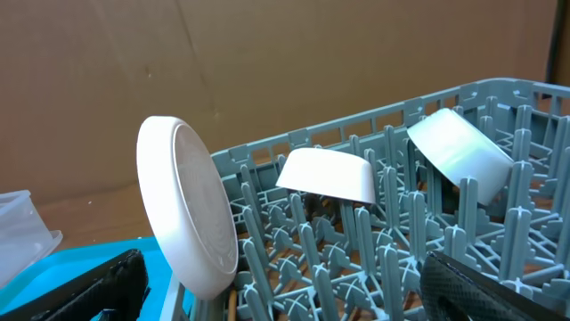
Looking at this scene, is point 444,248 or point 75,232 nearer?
point 444,248

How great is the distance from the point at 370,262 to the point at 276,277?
0.342 feet

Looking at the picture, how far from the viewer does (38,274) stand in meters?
0.43

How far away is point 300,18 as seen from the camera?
521 millimetres

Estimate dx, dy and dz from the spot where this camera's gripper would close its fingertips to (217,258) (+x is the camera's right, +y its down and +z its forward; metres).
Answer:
(-0.055, 0.050, 0.154)

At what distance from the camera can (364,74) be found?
1.841 feet

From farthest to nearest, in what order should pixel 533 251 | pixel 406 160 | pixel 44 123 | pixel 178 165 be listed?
pixel 44 123, pixel 406 160, pixel 533 251, pixel 178 165

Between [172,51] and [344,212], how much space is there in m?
0.44

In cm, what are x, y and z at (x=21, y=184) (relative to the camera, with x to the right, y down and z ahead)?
(-60.9, 5.8, 66.9)

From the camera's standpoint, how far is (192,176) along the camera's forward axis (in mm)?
263

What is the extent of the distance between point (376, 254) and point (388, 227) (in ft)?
0.16

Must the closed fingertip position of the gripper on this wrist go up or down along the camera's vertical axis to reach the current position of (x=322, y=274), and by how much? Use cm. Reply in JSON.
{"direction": "down", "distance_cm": 4.7}

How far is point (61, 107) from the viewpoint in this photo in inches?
23.25

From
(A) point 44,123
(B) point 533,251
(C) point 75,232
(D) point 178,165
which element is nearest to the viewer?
(D) point 178,165

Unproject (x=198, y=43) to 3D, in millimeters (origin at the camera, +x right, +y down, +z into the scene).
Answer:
(-157, -217, 538)

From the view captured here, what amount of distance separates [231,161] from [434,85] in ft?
1.41

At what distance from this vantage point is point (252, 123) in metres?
0.60

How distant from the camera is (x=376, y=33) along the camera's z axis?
0.53m

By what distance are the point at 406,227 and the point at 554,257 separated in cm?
12.4

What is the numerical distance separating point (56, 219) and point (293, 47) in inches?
23.56

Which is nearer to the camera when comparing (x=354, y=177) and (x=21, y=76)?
(x=354, y=177)

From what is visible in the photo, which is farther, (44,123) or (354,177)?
(44,123)

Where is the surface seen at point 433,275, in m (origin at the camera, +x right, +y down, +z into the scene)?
(0.046, 0.036, 0.088)

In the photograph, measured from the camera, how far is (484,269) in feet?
0.87

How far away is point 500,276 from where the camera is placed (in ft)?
0.81

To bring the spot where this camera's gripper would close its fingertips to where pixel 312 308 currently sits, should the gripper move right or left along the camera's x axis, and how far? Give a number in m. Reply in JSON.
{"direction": "right", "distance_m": 0.028}

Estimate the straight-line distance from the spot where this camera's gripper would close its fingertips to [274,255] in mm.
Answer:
260
